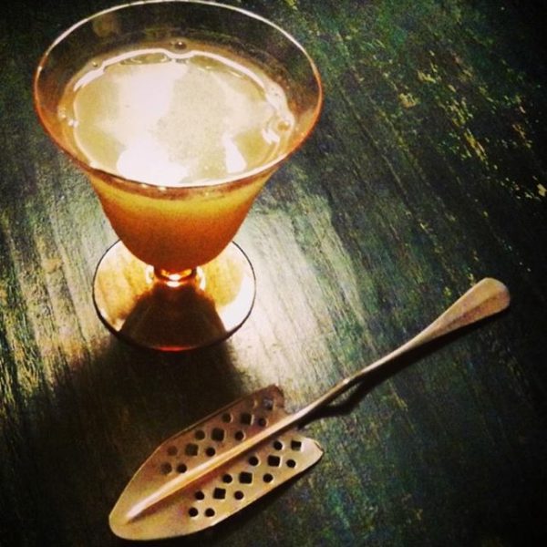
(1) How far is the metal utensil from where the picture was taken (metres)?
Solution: 0.307
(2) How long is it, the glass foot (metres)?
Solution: 0.054
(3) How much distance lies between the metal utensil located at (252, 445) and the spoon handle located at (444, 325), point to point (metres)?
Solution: 0.080
